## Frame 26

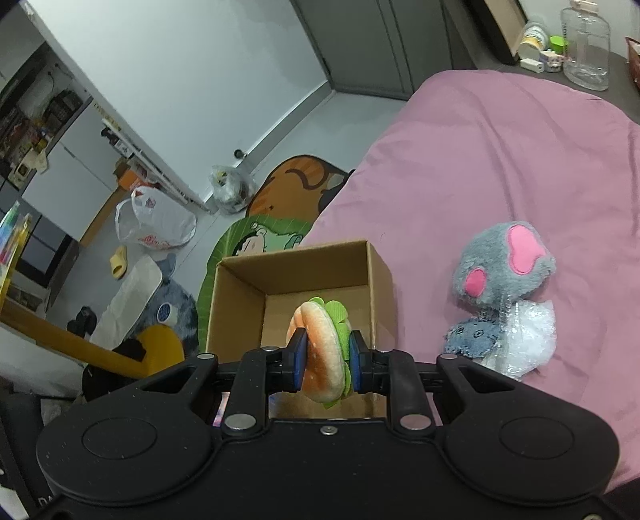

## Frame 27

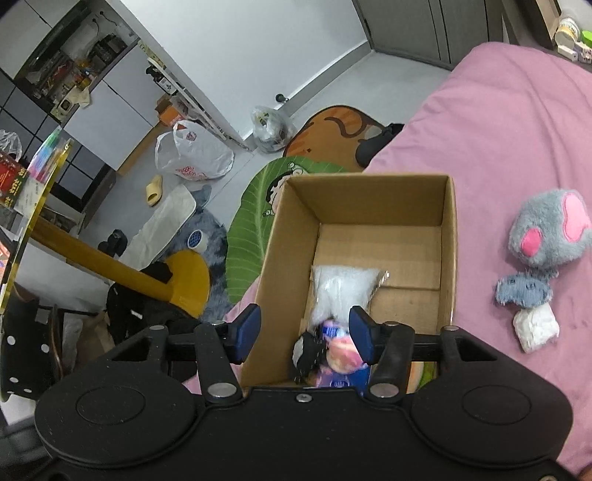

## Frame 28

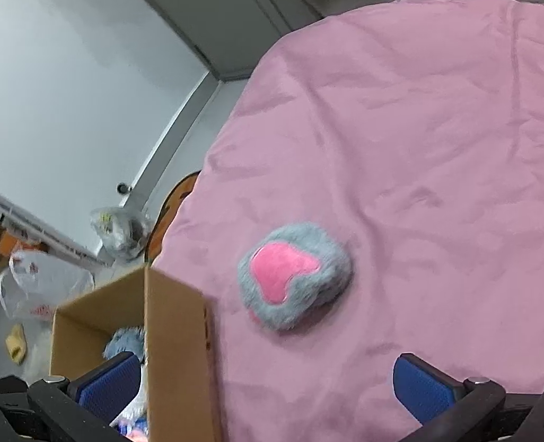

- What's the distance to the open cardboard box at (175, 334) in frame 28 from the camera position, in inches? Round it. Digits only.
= 12
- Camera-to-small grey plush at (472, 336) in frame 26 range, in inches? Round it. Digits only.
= 9
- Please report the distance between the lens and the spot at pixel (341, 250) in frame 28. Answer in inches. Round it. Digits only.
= 12
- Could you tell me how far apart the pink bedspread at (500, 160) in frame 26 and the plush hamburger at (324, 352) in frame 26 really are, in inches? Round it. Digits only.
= 13
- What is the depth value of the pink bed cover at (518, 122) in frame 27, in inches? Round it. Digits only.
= 10
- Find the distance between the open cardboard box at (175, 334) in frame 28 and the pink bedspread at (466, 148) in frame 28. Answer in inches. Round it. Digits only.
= 12
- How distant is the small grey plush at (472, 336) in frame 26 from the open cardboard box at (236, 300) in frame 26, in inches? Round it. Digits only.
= 9
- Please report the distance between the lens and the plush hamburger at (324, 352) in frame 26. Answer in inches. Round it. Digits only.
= 5
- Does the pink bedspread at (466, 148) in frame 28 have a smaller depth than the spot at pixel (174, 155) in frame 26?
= Yep
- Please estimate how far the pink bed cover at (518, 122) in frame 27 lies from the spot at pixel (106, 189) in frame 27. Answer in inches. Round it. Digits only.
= 107
